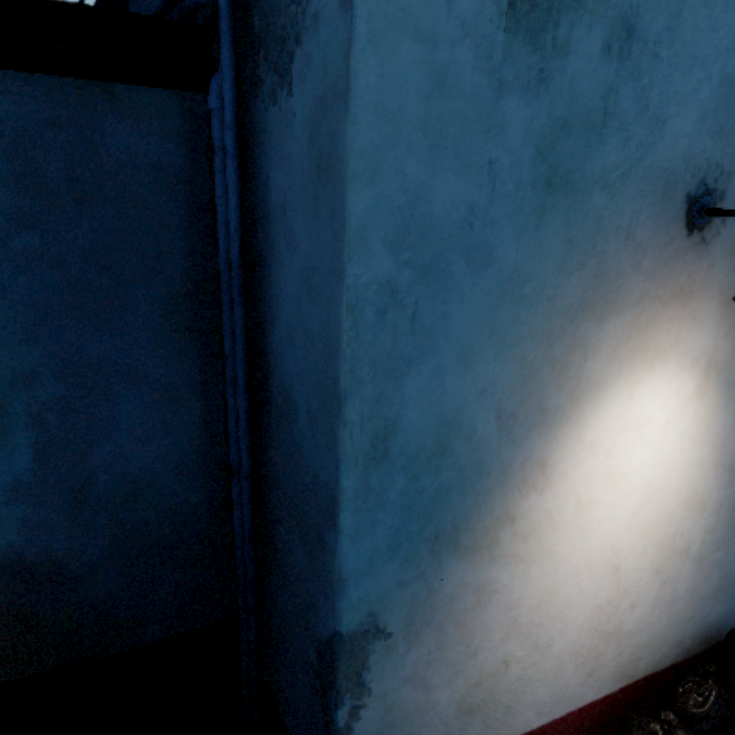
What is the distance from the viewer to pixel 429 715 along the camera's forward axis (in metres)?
2.67

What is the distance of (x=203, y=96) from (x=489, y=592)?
2.74 meters

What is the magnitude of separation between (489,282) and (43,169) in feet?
6.89

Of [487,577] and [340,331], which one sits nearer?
[340,331]

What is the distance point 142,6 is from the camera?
14.4 ft

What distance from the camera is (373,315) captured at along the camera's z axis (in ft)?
6.45

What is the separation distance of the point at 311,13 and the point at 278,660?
296 cm

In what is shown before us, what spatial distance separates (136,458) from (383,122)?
2383 mm

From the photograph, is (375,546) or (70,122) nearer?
(375,546)

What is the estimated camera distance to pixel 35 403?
3043mm

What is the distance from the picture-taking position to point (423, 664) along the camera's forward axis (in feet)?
8.37

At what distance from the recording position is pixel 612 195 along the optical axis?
2295 millimetres

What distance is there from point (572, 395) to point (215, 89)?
1927 millimetres

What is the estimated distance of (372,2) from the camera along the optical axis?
1.72 metres

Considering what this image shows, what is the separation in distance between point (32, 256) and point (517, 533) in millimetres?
2603

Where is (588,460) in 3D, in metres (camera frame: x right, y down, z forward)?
(1.03, 0.44, 2.67)

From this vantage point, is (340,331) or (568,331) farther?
(568,331)

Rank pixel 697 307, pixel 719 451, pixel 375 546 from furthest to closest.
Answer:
pixel 719 451 → pixel 697 307 → pixel 375 546

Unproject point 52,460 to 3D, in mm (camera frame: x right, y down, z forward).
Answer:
(-1680, 512, 3141)

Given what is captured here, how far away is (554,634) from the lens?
2957 mm

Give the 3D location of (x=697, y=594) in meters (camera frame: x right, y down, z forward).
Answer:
(2.12, 1.46, 3.55)

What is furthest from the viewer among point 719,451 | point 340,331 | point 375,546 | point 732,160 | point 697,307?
point 719,451

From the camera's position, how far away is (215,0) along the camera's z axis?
2680mm
